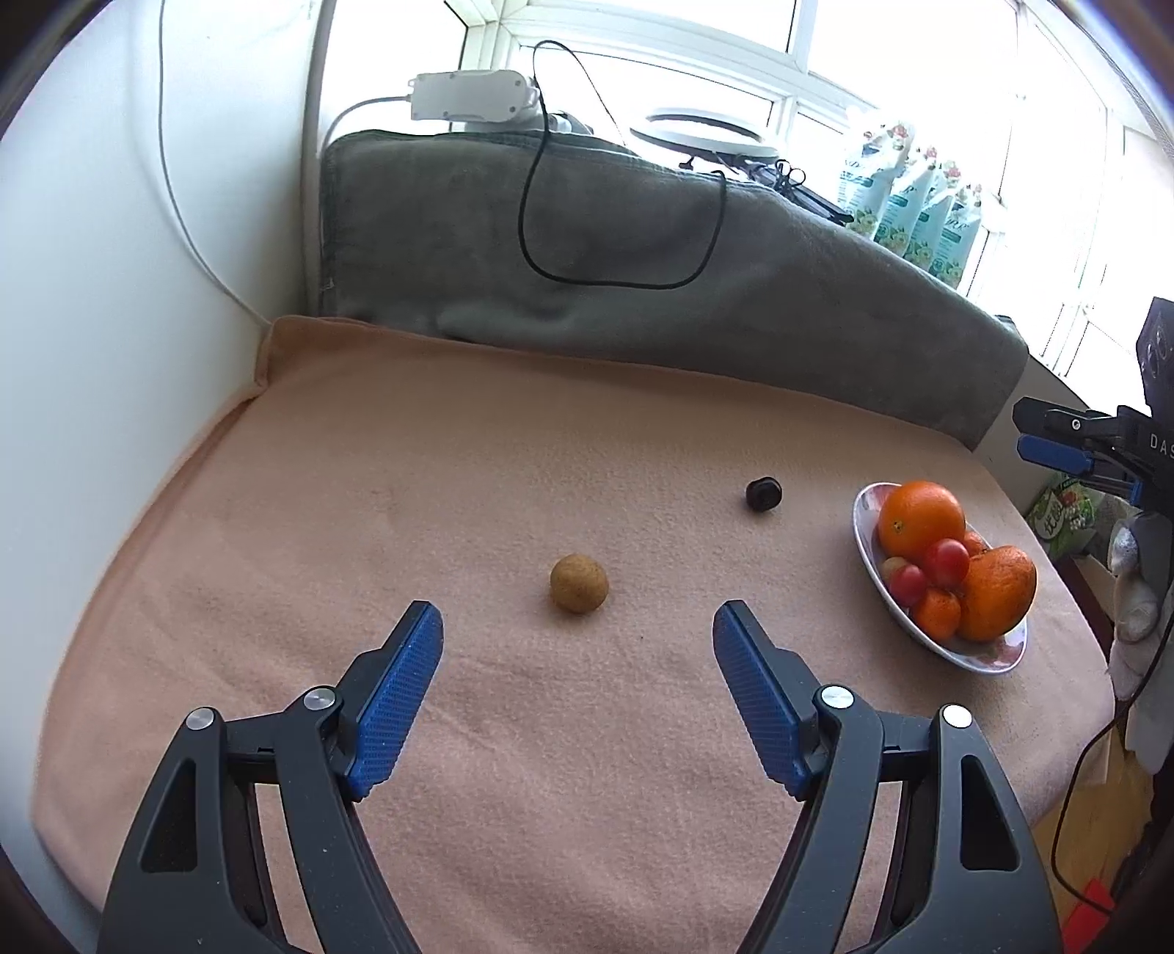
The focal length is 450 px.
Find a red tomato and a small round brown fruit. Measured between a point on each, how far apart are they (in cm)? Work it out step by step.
Red tomato: at (947, 558), depth ≈ 20.4 cm
Small round brown fruit: at (577, 577), depth ≈ 20.7 cm
Difference across the image ≈ 22.4 cm
Depth difference = 20.7 - 20.4 = 0.3 cm
Total distance = √(difference across the image² + depth difference²) = √(22.4² + 0.3²) = 22.4 cm
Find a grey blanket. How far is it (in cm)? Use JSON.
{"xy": [797, 303], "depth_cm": 34.4}
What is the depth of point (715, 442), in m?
0.35
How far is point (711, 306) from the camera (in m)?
0.34
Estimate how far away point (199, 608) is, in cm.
16.1
